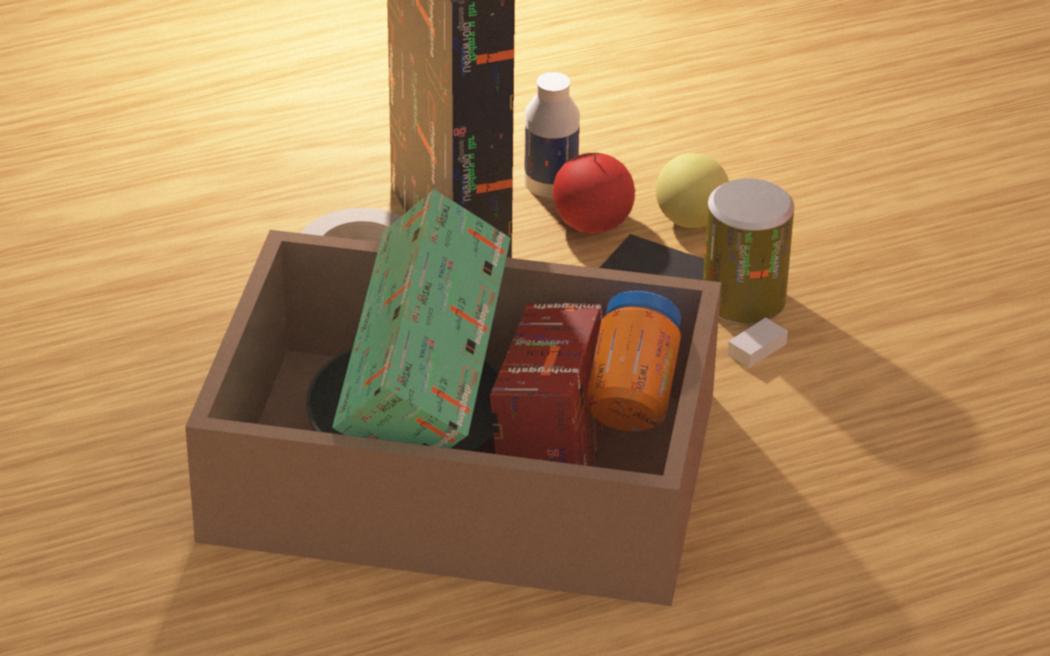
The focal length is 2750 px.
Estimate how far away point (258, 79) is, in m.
2.695
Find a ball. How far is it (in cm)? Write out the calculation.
Location: (688, 189)
Endpoints: (672, 221), (705, 156)
Apparent size = √((705 - 672)² + (221 - 156)²) = 73 px
True size ≈ 6.6 cm
Depth = focal length · true size / apparent size = 2750 · 6.6 / 73 = 248.6 cm
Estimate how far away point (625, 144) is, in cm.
261.5
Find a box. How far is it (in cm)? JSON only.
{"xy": [549, 386], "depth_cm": 211.9}
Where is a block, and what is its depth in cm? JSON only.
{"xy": [757, 343], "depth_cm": 235.5}
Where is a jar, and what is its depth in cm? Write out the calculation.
Location: (634, 362)
Endpoints: (621, 430), (648, 292)
Apparent size = √((648 - 621)² + (430 - 292)²) = 141 px
True size ≈ 11.2 cm
Depth = focal length · true size / apparent size = 2750 · 11.2 / 141 = 218.4 cm
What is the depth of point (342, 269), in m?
2.293
